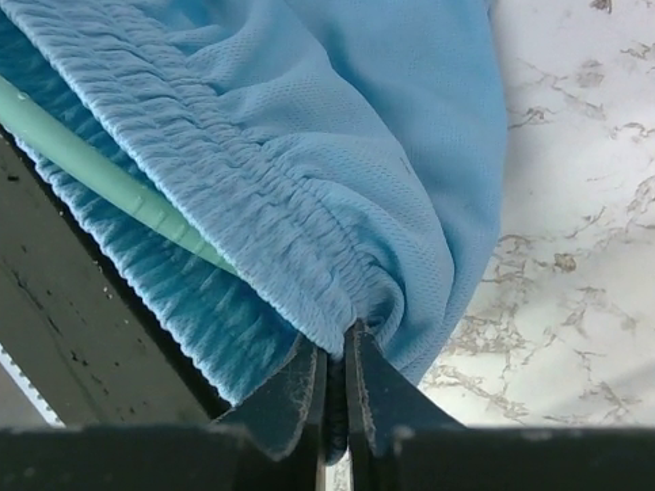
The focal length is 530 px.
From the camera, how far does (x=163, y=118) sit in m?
0.14

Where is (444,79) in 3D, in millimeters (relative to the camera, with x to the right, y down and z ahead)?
(48, -69, 219)

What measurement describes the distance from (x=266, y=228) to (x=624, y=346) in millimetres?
244

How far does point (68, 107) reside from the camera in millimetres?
145

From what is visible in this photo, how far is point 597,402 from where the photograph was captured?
0.981 ft

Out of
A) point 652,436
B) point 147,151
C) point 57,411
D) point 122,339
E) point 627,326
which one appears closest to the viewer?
point 652,436

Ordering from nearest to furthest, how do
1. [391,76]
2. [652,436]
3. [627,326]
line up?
[652,436] < [391,76] < [627,326]

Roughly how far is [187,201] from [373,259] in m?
0.05

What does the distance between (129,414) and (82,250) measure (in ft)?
0.41

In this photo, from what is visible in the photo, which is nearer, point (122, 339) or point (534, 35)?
point (534, 35)

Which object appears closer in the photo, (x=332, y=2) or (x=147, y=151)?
(x=147, y=151)

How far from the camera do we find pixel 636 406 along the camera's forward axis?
0.964 feet

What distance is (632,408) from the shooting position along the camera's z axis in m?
0.29

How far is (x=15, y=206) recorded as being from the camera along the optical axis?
1.182ft

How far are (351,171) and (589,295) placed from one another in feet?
0.63

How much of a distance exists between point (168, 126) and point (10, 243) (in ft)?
0.97

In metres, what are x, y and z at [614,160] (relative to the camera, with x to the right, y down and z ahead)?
(0.145, -0.043, 0.261)

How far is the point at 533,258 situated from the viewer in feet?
0.94

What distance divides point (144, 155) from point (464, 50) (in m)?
0.15

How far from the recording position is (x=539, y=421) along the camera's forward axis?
311mm

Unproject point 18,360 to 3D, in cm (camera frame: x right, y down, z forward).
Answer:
(-22.9, 8.5, 39.6)

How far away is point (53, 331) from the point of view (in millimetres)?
380

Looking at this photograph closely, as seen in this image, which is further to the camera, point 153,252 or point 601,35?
point 601,35
